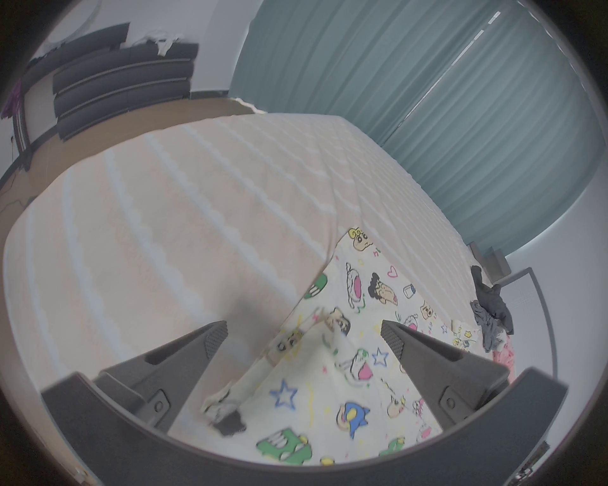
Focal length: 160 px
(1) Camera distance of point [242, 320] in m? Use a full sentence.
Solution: Relative to the camera, point [242, 320] sits at a depth of 0.136 meters.
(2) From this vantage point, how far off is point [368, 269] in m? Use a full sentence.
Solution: Point [368, 269] sits 0.242 meters from the camera.
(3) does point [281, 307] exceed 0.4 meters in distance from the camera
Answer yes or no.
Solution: No
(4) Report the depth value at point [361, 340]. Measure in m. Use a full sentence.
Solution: Along the camera's viewing axis, point [361, 340] is 0.172 meters out.
